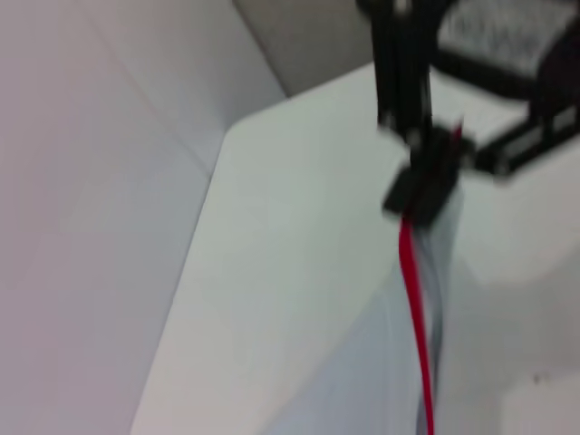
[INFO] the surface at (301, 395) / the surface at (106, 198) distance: 23.3cm
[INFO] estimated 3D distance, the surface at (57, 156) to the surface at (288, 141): 25.7cm
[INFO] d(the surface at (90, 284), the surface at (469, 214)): 29.9cm
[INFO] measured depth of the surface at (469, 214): 41.7cm
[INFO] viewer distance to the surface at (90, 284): 44.0cm
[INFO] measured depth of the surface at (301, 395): 38.7cm
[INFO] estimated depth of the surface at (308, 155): 57.1cm
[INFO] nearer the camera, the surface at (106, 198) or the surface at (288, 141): The surface at (106, 198)
